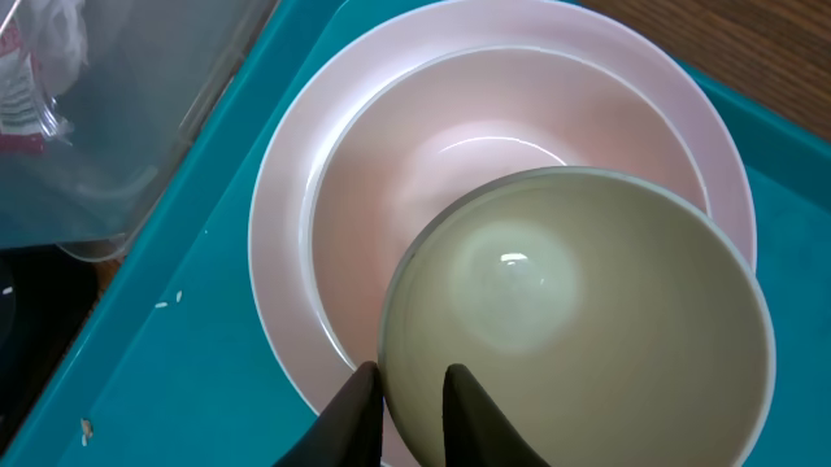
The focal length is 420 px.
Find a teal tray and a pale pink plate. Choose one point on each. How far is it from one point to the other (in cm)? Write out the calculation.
Teal tray: pixel (155, 376), depth ≈ 19.3 cm
Pale pink plate: pixel (277, 299), depth ≈ 16.9 cm
Offset in the image plane ≈ 7.6 cm
Depth offset = 19.3 - 16.9 = 2.4 cm
Total distance = √(offset in the image plane² + depth offset²) = √(7.6² + 2.4²) = 8.0 cm
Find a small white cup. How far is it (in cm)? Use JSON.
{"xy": [570, 323], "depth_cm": 14.0}
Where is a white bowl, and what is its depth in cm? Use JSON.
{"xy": [597, 299], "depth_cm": 13.3}
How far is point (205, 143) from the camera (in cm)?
17.7
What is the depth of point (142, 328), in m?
0.20
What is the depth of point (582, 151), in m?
0.17
